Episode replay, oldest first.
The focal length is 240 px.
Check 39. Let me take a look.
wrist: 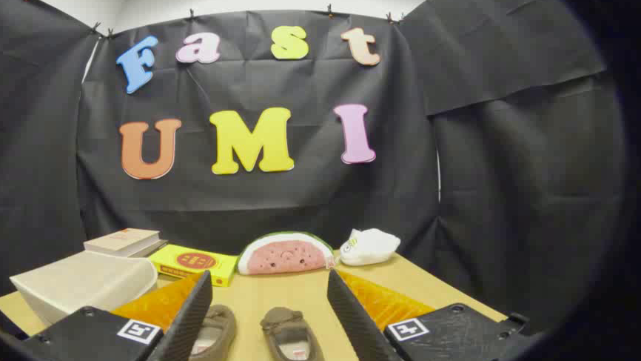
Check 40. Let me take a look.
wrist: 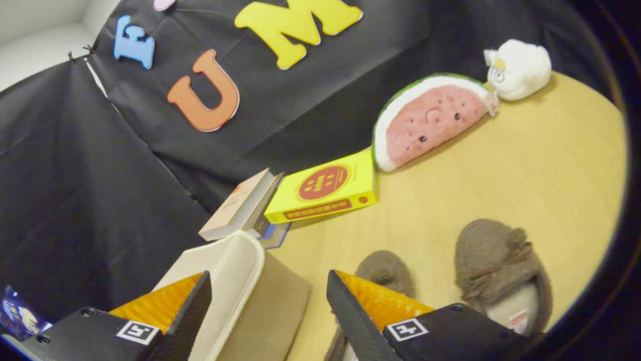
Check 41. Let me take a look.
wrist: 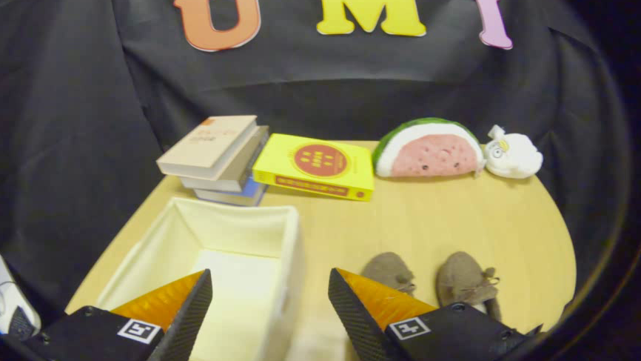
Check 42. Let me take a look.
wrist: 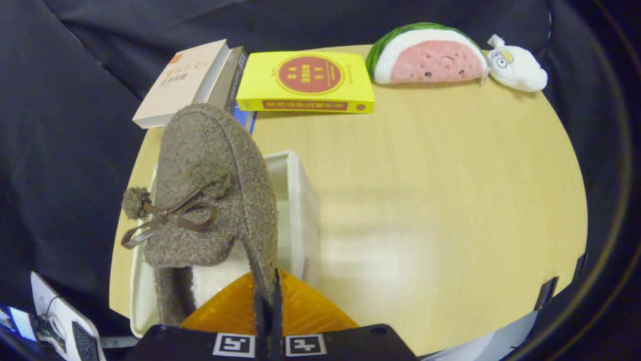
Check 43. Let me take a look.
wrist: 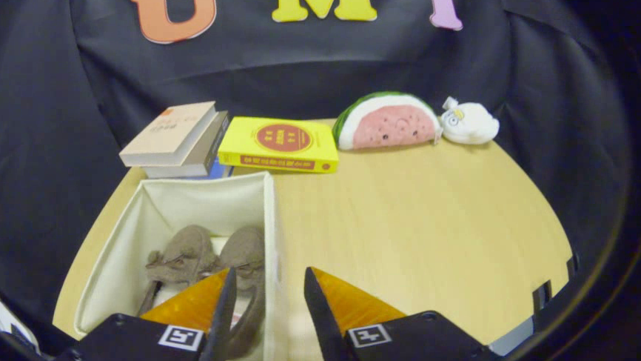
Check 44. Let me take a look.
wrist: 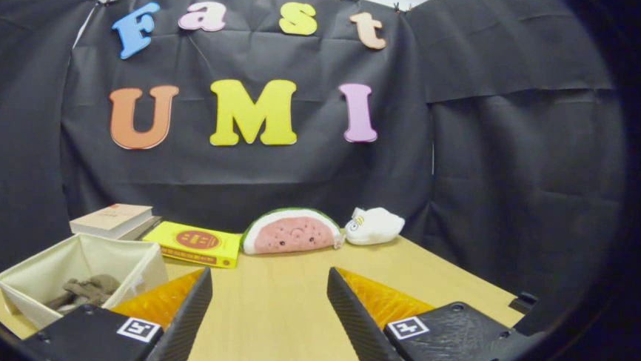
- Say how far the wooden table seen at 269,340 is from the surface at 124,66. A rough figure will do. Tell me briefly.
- I get 1340 mm.
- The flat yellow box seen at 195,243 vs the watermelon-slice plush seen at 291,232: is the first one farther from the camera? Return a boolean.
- false
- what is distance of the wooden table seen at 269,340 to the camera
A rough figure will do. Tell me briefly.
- That's 308 mm.
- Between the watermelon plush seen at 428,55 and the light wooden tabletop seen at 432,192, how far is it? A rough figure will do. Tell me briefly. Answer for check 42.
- It comes to 309 mm.
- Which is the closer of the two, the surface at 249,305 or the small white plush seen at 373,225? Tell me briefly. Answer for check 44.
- That's the surface at 249,305.
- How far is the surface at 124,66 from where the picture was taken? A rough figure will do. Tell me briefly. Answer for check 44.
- Approximately 723 mm.
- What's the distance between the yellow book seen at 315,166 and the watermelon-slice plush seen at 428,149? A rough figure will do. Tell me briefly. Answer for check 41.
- I'd say 272 mm.
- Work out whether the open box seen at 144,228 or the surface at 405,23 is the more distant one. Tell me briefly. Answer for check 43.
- The surface at 405,23 is more distant.
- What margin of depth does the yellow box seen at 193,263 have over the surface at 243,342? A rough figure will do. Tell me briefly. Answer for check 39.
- Approximately 269 mm.
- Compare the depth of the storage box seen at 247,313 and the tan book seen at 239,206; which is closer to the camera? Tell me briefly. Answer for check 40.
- The storage box is the nearer one.
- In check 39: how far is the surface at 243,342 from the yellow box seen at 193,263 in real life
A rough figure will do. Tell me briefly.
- Straight line: 373 mm.
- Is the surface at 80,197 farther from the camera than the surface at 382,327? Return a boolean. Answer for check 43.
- true
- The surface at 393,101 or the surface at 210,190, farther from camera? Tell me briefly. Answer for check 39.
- I'd go with the surface at 393,101.
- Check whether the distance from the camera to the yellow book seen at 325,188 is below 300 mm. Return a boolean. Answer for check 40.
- false
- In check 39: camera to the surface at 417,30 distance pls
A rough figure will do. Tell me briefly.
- About 1073 mm from the camera.
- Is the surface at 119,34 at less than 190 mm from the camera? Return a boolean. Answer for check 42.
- false
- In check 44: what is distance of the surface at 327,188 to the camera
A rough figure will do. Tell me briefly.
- The camera is 1050 mm from the surface at 327,188.
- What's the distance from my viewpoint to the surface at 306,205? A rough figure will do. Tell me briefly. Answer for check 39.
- 1033 mm.
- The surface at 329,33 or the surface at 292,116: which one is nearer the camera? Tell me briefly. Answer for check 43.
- The surface at 329,33, I think.
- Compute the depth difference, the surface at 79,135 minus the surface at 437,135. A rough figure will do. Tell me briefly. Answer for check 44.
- Roughly -538 mm.
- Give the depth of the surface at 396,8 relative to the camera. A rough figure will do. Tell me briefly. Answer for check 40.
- Depth: 533 mm.
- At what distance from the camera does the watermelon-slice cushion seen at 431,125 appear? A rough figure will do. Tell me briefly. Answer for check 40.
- Looks like 433 mm.
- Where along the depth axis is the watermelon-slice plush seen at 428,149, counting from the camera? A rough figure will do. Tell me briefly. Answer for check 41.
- I'd say 523 mm.
